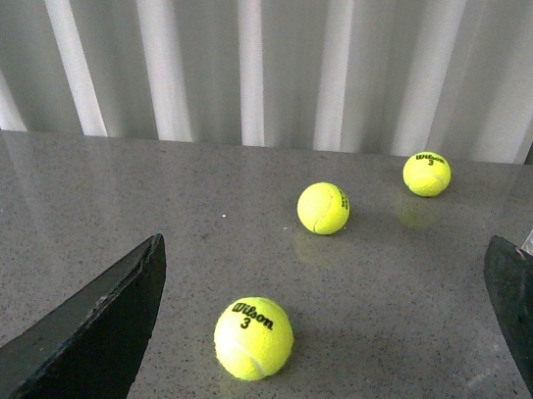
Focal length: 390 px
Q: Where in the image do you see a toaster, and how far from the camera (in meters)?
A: I can't find the toaster in this picture.
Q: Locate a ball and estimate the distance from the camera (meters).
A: [253, 338], 0.314 meters
